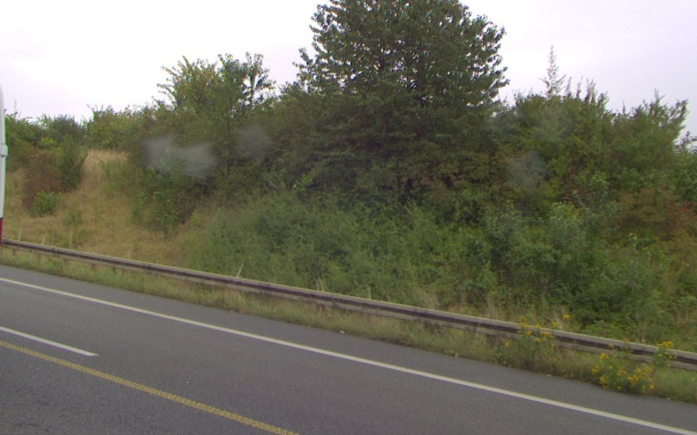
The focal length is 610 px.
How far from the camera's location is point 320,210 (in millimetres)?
21253

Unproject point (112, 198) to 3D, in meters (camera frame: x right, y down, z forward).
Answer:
(-11.00, -0.85, 27.51)

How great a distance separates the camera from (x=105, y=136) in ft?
117

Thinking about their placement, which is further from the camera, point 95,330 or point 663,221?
point 663,221

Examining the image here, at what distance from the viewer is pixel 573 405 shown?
8421 mm

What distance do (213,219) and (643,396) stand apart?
14.6m

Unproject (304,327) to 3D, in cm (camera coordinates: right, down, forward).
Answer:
(-95, 227, 1282)

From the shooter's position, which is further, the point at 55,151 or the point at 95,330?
the point at 55,151

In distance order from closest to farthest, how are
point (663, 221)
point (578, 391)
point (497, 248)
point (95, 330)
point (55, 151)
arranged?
point (95, 330)
point (578, 391)
point (497, 248)
point (663, 221)
point (55, 151)

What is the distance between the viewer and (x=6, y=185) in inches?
207

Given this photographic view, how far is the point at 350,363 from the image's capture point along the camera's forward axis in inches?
360

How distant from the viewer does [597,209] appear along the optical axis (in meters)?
18.7

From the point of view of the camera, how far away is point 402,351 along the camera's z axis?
11346 mm

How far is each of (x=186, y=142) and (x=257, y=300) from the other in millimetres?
15016

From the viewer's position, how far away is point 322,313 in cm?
1395

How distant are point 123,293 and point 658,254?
14.1 m

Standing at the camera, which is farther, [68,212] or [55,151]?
[55,151]

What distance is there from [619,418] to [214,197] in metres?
20.5

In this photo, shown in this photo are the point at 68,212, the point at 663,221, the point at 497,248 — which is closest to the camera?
the point at 497,248

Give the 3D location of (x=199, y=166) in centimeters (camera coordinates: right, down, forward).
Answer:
(-676, -224, 2718)

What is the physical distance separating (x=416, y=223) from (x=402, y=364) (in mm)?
9213

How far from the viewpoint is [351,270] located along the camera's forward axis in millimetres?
16282

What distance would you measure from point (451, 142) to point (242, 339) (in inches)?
486
